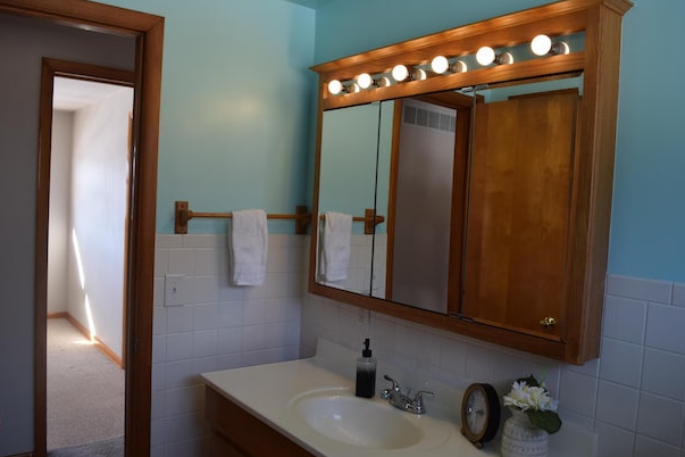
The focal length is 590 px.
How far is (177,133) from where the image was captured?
230 centimetres

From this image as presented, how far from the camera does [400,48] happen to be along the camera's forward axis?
2044 millimetres

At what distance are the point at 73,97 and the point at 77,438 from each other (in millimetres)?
3311

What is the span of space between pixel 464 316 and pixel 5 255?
2434 mm

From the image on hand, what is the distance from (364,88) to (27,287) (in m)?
2.09

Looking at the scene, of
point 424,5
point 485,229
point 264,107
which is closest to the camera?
point 485,229

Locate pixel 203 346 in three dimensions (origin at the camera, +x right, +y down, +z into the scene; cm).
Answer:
(-57, 48, 241)

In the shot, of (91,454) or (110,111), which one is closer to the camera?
(91,454)

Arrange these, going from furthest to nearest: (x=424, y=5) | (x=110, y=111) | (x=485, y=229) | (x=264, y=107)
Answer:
(x=110, y=111) > (x=264, y=107) > (x=424, y=5) > (x=485, y=229)

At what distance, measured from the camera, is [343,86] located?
2350 millimetres

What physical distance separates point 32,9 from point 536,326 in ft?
6.28

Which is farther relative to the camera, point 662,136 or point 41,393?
point 41,393

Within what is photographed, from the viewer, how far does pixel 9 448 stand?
121 inches

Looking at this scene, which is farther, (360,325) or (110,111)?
(110,111)

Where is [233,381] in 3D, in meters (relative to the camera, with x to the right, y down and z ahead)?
(-0.40, 0.56, 2.16)

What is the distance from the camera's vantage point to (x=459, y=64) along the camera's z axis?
186cm

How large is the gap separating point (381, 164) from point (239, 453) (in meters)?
1.13

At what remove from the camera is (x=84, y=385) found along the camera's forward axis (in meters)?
4.30

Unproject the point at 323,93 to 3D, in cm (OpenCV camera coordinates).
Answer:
(-8, -55, 243)

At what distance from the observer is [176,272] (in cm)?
232

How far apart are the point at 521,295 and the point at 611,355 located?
270mm

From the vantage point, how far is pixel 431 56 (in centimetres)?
196

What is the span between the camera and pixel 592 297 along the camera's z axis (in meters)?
1.49
